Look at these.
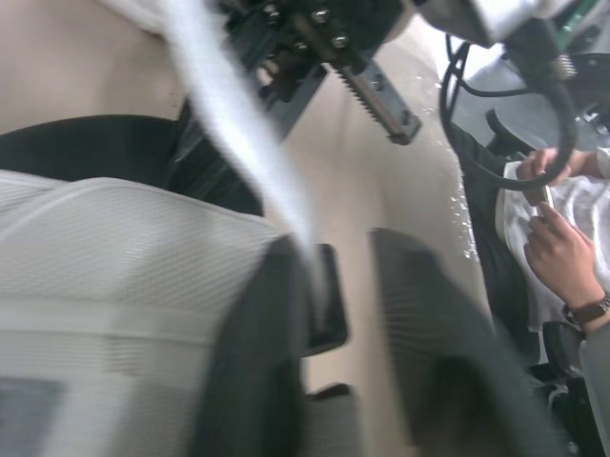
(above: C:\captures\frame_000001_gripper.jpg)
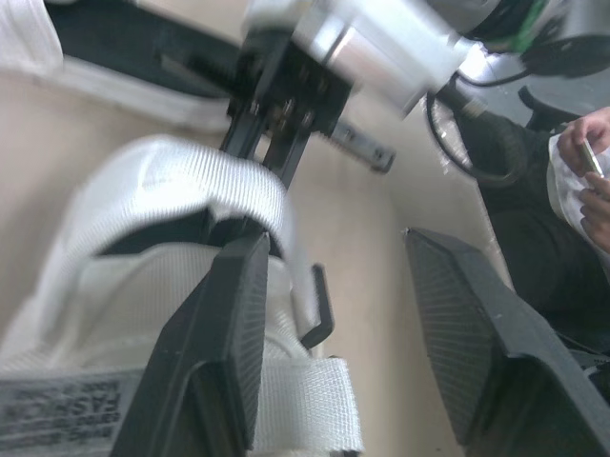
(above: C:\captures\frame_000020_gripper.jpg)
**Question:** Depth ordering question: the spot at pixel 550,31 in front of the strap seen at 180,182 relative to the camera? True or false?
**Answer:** False.

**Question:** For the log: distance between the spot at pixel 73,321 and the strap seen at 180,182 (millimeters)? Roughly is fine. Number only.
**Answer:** 49

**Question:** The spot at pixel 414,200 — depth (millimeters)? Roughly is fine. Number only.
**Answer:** 279

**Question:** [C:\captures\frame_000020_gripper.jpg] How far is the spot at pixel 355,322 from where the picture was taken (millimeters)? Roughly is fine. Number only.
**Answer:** 201

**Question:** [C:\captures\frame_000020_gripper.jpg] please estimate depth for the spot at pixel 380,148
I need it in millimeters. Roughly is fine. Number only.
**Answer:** 188

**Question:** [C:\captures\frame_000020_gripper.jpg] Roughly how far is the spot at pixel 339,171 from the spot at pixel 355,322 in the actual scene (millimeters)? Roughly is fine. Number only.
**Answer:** 115

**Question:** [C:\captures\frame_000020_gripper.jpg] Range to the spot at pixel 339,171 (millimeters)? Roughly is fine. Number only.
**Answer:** 272

